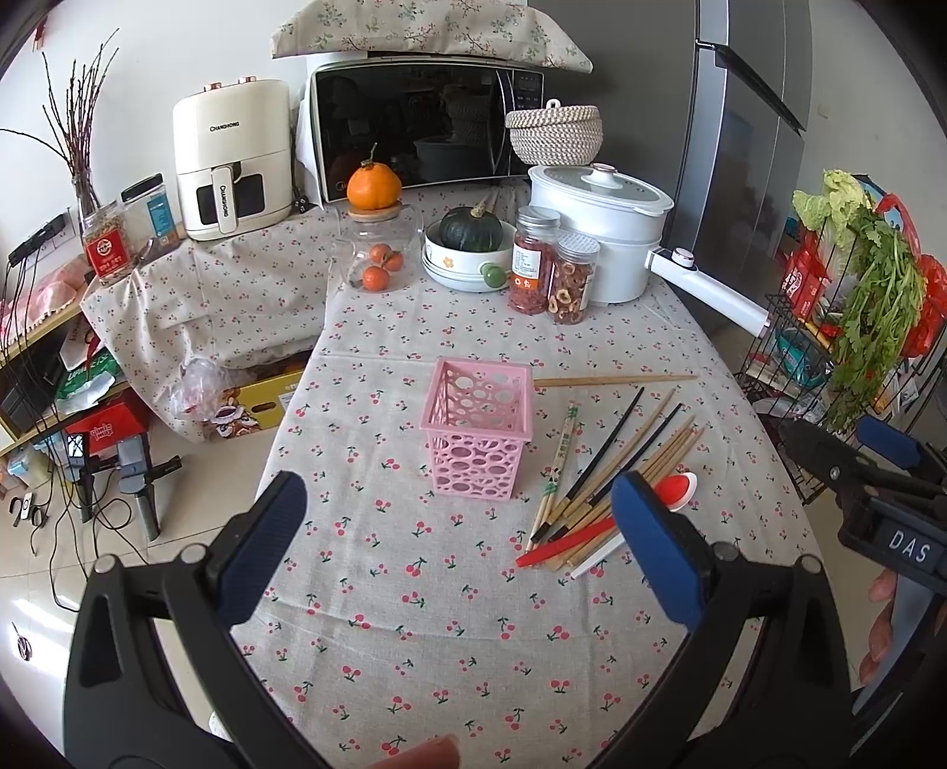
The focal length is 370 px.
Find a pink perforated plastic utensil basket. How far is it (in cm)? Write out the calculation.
Location: (478, 407)
Opposite edges: (470, 496), (483, 361)
Size in the image = √((483 - 470)² + (496 - 361)²) = 136 px
Physical size ≈ 11.6 cm
Depth = focal length × physical size / size in the image = 370 × 11.6 / 136 = 31.6 cm
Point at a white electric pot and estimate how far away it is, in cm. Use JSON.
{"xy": [622, 212], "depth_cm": 41.1}
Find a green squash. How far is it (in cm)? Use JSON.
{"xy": [472, 230], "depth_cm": 50.9}
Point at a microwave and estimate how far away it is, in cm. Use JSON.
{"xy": [432, 113], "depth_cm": 52.6}
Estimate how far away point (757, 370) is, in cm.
48.5
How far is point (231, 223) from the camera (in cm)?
47.8
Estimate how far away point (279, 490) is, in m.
0.090
